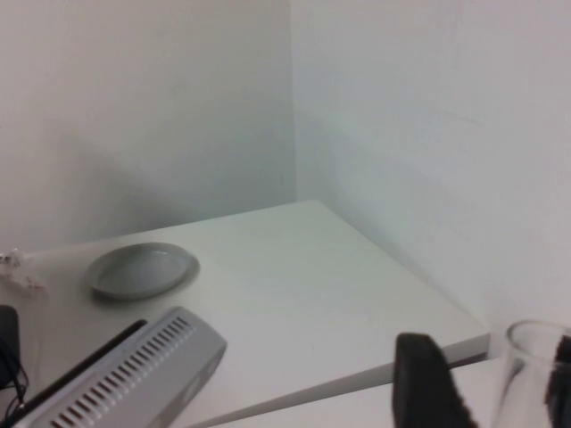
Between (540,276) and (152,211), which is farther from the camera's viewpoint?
(152,211)

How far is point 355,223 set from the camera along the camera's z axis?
1.01 m

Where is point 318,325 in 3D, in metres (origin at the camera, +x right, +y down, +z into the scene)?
(0.055, 0.144, 0.738)

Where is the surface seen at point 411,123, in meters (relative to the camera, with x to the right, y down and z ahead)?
(0.188, -0.137, 0.762)

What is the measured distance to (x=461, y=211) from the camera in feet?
2.32

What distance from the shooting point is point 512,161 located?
603 mm

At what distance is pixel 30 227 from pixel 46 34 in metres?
0.38

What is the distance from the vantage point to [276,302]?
2.607ft

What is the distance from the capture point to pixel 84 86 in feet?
3.23

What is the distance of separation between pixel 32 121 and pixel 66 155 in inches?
3.30

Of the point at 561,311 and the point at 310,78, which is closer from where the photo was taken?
the point at 561,311

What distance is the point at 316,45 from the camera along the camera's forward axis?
0.98 meters

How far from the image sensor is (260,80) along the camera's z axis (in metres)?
1.09

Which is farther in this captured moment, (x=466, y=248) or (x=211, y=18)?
(x=211, y=18)

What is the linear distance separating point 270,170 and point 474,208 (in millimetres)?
584

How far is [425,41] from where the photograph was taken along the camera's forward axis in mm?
690

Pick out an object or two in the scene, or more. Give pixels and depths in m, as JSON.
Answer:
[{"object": "grey dish", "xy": [142, 270], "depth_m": 0.910}]

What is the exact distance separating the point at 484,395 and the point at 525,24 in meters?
0.41
